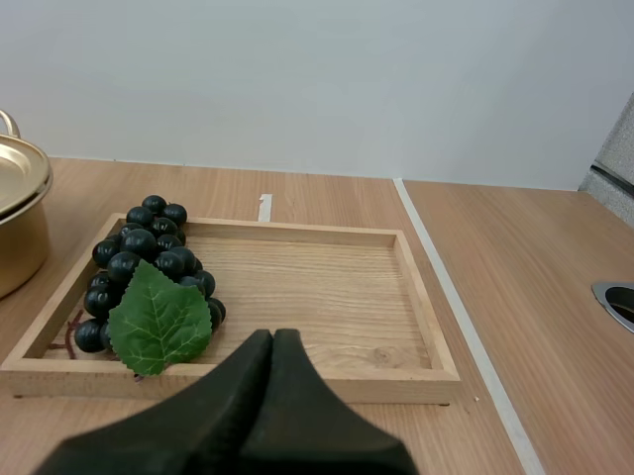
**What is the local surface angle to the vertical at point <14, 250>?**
Roughly 12 degrees.

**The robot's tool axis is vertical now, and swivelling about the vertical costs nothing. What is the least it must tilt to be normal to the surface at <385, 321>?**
Roughly 1 degree.

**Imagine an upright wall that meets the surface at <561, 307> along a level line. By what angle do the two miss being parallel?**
Roughly 90 degrees.

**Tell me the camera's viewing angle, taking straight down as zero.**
Roughly 54 degrees.

